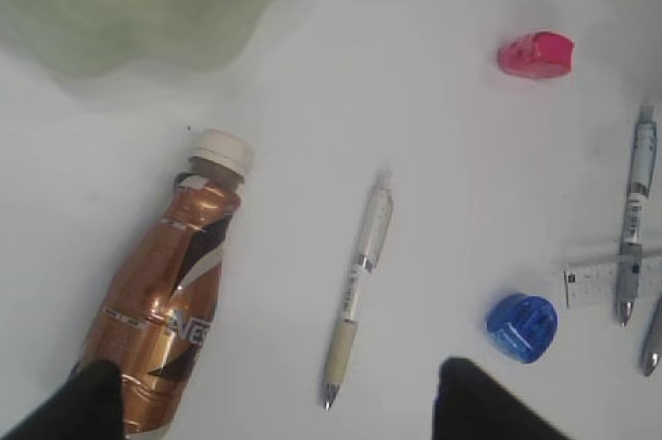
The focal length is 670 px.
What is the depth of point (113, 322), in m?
0.33
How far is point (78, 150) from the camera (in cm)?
37.3
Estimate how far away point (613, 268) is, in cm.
44.9
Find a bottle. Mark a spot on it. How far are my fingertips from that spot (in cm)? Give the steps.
Where the fingertips would meet: pixel (280, 408), depth: about 12.0 cm
Bottle: pixel (152, 322), depth: about 32.7 cm
Ahead = object depth - fingertip depth = 32.7 - 12.0 = 20.7 cm
Right of the fingertips: about -5.8 cm
Down from the fingertips: about 1.3 cm
Straight-line distance = sqrt(ahead^2 + right^2 + down^2) = sqrt(20.7^2 + (-5.8)^2 + 1.3^2) = 21.5 cm
